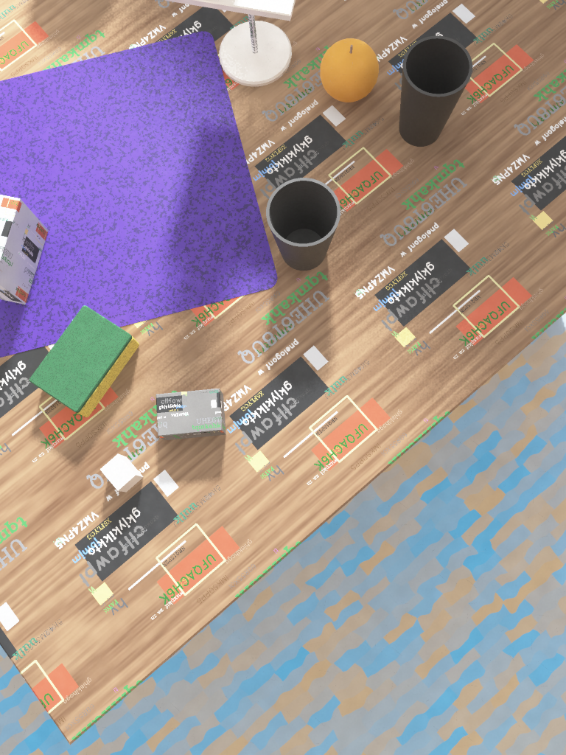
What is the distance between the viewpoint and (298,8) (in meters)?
0.776

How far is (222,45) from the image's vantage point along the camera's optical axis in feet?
2.495

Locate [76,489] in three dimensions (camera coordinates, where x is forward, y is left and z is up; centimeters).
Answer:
(66.9, 20.5, -11.1)

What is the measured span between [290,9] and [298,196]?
0.161 m

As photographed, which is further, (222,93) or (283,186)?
(222,93)

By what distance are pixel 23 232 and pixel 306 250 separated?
0.938 ft

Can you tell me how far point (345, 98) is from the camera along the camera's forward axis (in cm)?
72.1

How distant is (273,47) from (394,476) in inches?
31.47

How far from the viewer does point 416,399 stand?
67.6cm

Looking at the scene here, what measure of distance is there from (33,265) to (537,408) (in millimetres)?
974

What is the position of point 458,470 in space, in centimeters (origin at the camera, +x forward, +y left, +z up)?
(128.3, -33.2, -17.7)

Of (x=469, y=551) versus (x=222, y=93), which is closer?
(x=222, y=93)

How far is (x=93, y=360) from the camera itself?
0.659m

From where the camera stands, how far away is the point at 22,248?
0.680 m

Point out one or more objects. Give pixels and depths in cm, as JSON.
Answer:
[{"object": "block", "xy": [121, 473], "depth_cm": 64.0}, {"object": "cup", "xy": [303, 221], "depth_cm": 70.2}]

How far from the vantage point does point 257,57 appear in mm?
756

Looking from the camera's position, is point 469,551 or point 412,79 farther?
point 469,551

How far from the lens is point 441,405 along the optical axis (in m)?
0.674
